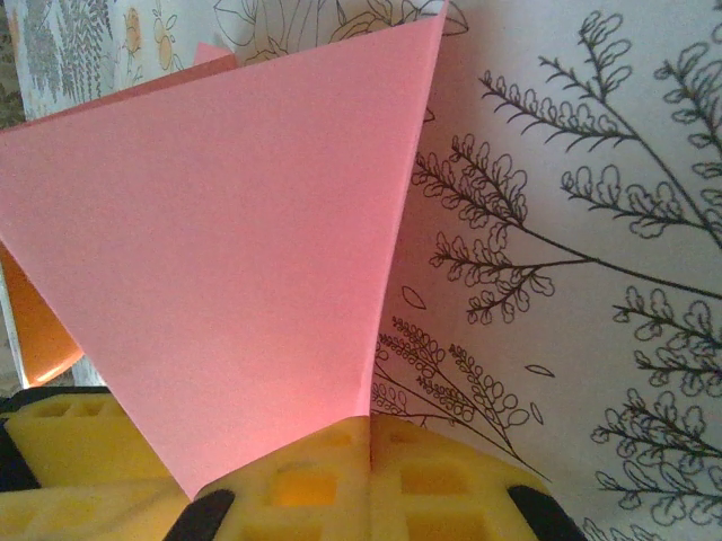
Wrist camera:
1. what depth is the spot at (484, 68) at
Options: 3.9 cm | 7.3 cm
7.3 cm
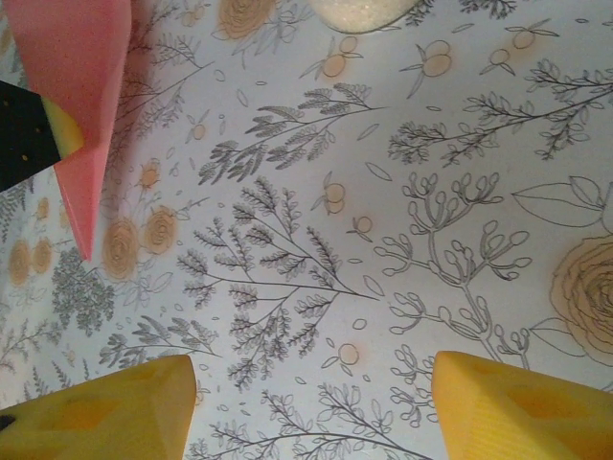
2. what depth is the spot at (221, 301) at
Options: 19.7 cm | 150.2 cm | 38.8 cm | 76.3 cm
19.7 cm
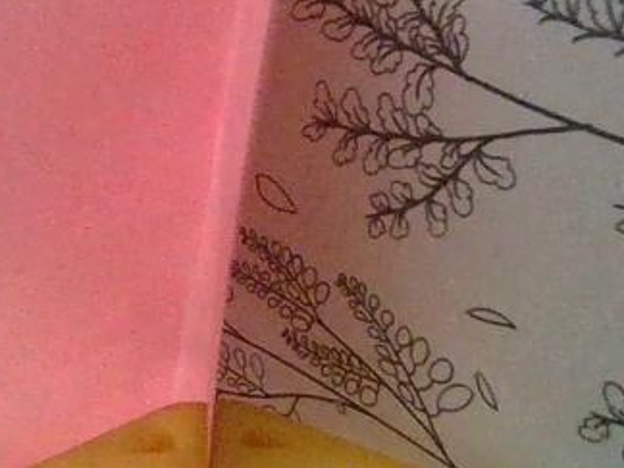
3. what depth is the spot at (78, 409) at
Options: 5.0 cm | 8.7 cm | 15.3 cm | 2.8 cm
8.7 cm
